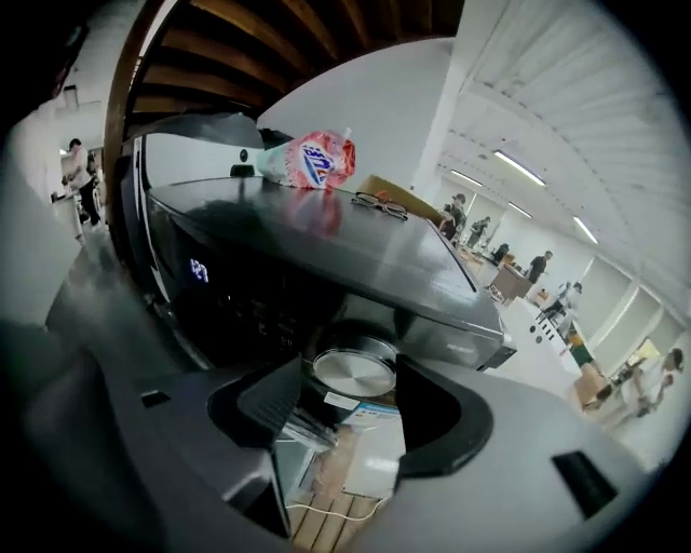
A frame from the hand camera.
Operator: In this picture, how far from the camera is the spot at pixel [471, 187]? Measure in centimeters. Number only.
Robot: 424.6
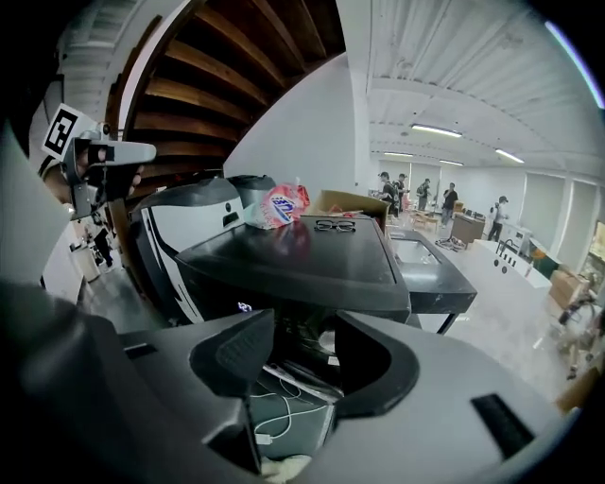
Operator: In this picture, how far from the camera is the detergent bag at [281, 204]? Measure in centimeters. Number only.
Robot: 54.7
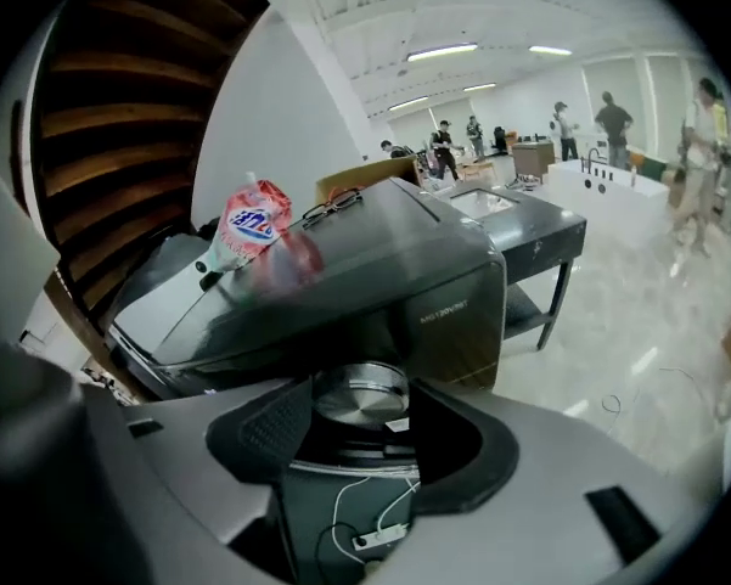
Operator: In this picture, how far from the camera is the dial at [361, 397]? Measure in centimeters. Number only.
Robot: 10.1
